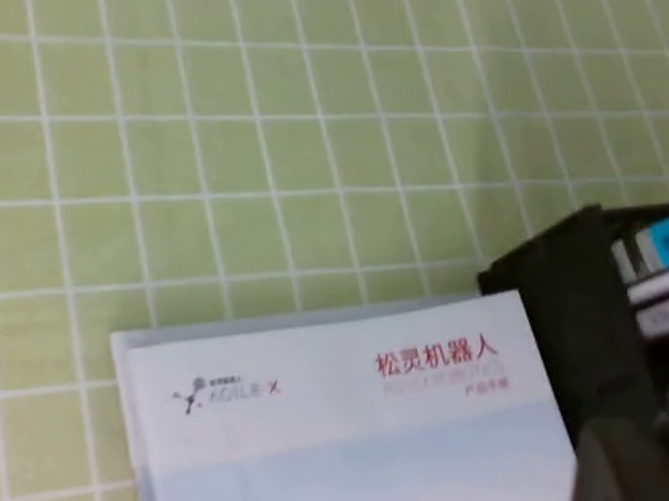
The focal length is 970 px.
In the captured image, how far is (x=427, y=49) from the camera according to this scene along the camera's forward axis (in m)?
0.602

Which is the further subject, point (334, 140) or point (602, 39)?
point (602, 39)

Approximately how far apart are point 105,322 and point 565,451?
237mm

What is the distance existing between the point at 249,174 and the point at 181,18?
0.099m

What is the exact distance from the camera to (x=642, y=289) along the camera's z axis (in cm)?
47.0

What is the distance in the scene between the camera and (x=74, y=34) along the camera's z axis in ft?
1.668

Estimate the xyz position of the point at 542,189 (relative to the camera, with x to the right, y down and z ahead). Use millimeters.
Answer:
(124, -37, 596)

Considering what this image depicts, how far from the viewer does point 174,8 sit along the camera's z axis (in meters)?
0.540

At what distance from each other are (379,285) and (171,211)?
0.393 ft

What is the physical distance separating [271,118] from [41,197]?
0.139 metres

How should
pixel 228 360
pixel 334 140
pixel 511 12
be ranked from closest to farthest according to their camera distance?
pixel 228 360
pixel 334 140
pixel 511 12

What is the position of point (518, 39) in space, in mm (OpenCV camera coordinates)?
(117, -136, 634)

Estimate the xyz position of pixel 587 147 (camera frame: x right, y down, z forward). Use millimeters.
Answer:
(156, -65, 622)

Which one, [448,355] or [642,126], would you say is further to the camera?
[642,126]

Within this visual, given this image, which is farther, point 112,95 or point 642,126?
point 642,126

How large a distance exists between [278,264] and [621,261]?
16.8 cm

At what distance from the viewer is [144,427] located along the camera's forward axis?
432 millimetres

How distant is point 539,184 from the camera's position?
0.596m

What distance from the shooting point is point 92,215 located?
18.77 inches

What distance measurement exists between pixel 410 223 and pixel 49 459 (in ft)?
0.780

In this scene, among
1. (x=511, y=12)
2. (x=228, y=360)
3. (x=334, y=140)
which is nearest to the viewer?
(x=228, y=360)

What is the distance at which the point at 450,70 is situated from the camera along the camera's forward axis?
60.3 centimetres

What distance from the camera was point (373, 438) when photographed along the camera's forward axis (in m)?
0.475
